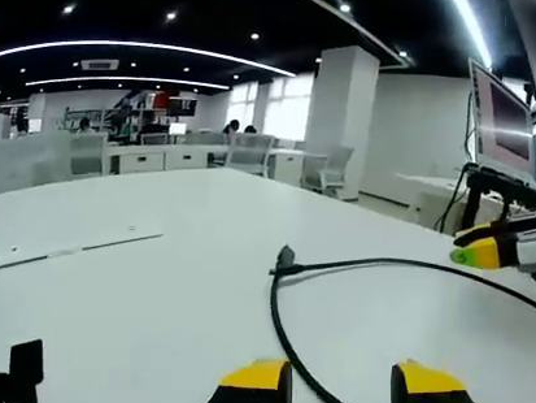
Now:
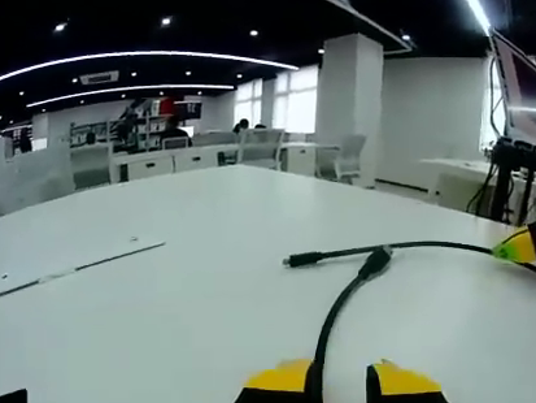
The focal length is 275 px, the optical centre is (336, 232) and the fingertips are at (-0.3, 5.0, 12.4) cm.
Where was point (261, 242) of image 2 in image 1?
[248, 246]
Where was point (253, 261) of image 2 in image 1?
[240, 264]
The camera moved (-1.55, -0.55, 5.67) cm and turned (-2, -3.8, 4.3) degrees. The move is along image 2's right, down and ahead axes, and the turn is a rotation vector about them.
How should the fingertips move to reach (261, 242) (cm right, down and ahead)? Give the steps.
Same point in image 1: (248, 246)
Lens distortion: small
Without the rotation = (248, 246) rotated by (2, 3.8, -4.3) degrees = (269, 242)
Disparity in x = 269 - 261 = 8 px, too small to triangulate
Depth ~ 29.9 cm
Right of the camera ~ -8.4 cm
Down from the camera ~ 1.1 cm
Offset = (right, down, depth) - fingertips = (-8.4, 1.1, 29.9) - (-0.3, 5.0, 12.4) = (-8.1, -3.9, 17.5) cm
Would closing now pinch that exact spot? no
